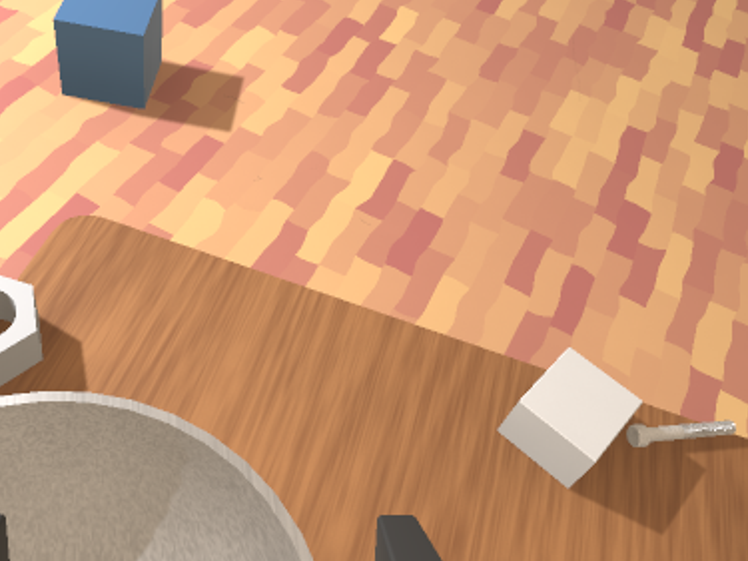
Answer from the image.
Q: Compute the x-y correction (end-effector frame, no approach) needed to point the gripper at the block located at [108, 40]. Measure in mm.
A: left 49mm, then up 98mm
Q: how much to nudge the hand left or right for the block located at [569, 418]
Measure in mm.
A: right 110mm
Q: To center the point at [525, 286] on the gripper's axis, what sideways and vertical motion is required? Measure in mm.
A: right 117mm, then up 4mm
Q: Does the end effector need a leftward or rightward shift to align with the bolt located at [677, 432]?
A: right
